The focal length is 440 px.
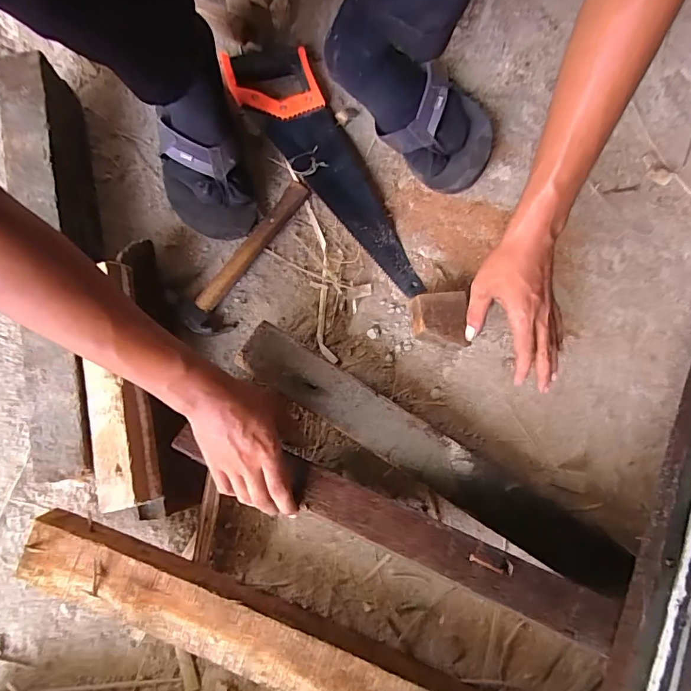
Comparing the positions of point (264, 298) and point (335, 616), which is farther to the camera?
point (264, 298)

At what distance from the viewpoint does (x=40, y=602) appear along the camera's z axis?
521 mm

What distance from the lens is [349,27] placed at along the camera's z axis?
20.06 inches

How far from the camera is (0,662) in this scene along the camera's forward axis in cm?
50.7

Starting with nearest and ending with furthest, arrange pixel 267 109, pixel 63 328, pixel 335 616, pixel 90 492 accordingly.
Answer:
pixel 63 328 < pixel 335 616 < pixel 90 492 < pixel 267 109

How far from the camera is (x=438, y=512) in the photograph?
1.721 feet

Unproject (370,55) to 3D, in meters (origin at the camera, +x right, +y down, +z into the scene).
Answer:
(0.030, -0.343, 0.525)

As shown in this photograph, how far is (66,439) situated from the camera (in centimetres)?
47.1

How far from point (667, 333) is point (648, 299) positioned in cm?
4.8

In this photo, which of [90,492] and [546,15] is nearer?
[90,492]

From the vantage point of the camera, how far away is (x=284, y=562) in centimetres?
50.8

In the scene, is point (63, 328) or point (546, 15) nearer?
point (63, 328)

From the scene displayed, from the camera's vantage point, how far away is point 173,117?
1.927 ft

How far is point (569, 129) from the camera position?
15.81 inches

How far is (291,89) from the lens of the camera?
0.650 meters

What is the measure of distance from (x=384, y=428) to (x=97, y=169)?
1.762 feet

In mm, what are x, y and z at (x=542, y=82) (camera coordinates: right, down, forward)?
(273, -365, 619)

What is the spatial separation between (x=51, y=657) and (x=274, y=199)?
2.054ft

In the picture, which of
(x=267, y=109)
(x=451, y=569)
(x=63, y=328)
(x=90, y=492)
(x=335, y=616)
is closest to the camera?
(x=63, y=328)

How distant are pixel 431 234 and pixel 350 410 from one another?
257 mm

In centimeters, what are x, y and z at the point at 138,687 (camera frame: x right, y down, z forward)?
(-23.2, 38.2, 49.5)

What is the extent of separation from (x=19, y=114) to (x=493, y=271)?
0.587 meters

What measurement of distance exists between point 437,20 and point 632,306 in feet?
1.352
